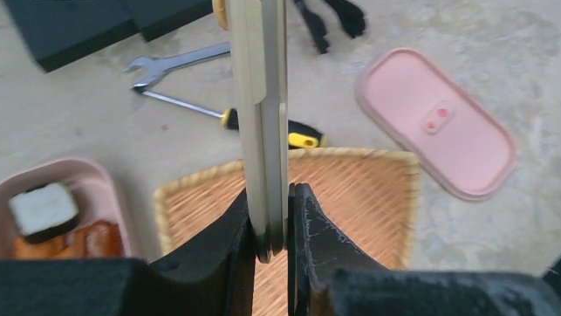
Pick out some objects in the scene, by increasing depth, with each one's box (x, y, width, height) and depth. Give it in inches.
black white sponge: [9, 183, 70, 61]; 11.6 in
orange food piece: [13, 235, 53, 24]; 11.7 in
orange food piece: [84, 221, 39, 37]; 12.0 in
yellow black screwdriver: [137, 91, 189, 58]; 14.0 in
silver wrench: [125, 42, 106, 51]; 15.3 in
pink plastic container: [356, 48, 160, 153]; 15.8 in

